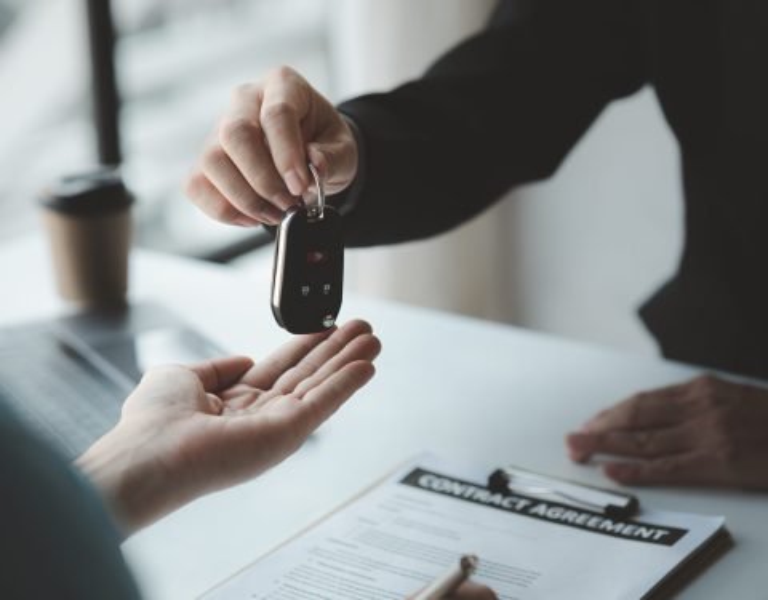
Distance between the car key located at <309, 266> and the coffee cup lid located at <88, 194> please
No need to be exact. 51 centimetres
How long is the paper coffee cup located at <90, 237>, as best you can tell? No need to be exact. 12 centimetres
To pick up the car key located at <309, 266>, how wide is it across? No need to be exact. 4 centimetres
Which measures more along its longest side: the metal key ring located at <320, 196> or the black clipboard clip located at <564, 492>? the black clipboard clip
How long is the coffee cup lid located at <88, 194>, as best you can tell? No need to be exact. 8 centimetres
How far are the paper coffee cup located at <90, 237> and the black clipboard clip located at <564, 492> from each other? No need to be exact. 56 centimetres
